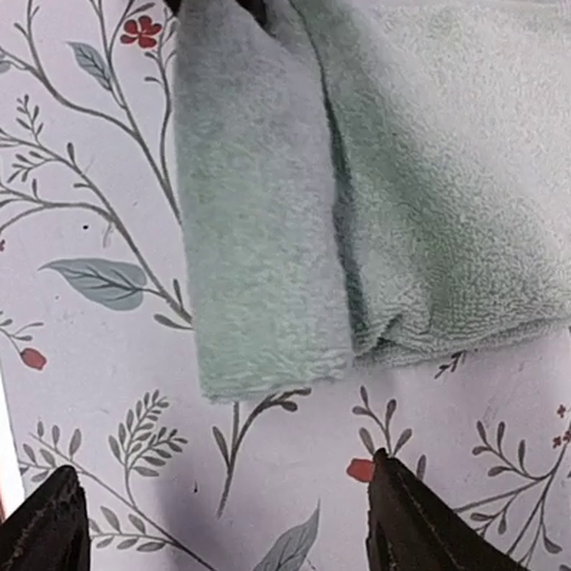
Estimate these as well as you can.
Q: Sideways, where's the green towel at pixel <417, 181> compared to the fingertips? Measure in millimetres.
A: 56 mm to the right
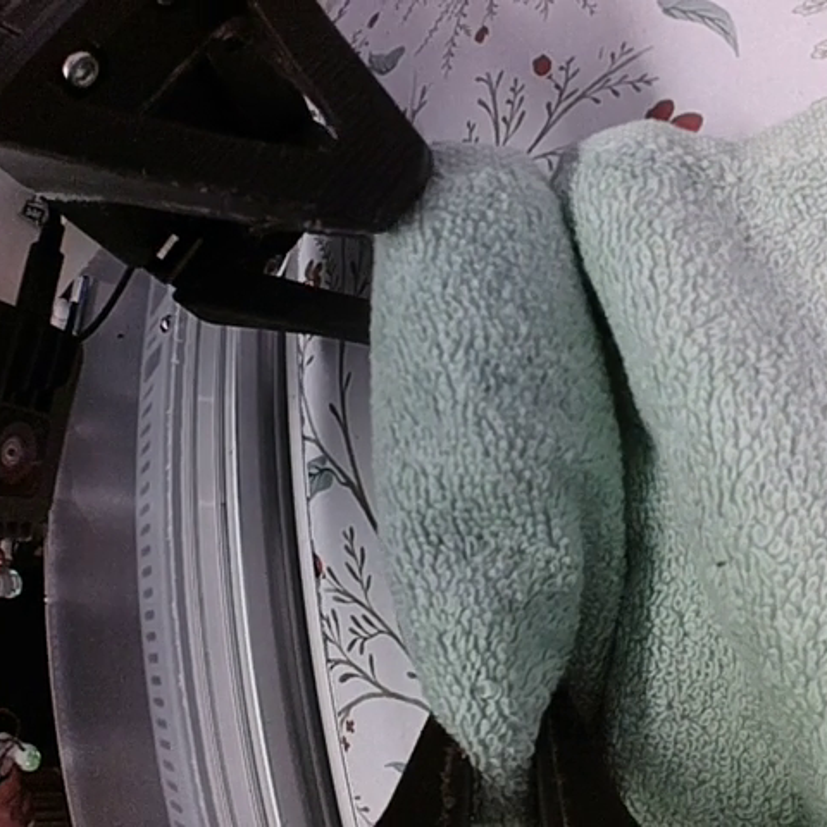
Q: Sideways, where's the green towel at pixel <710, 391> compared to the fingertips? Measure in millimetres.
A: 27 mm to the right
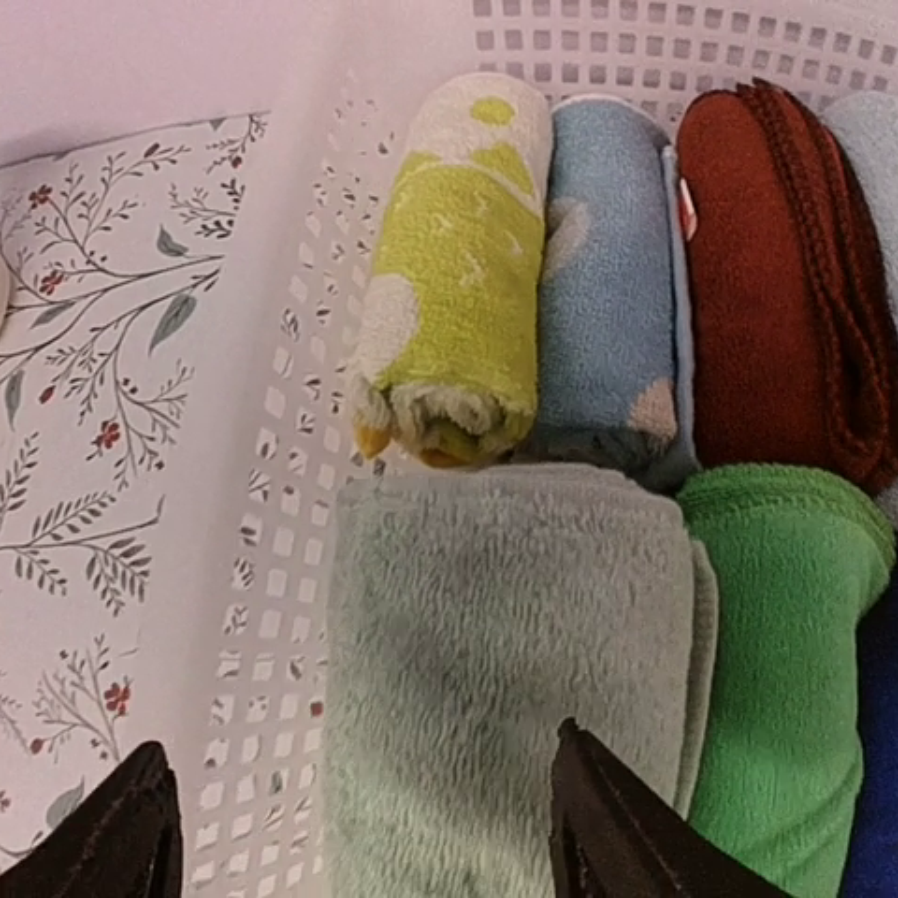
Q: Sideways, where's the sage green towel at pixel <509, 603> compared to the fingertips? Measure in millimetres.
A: 26 mm to the right
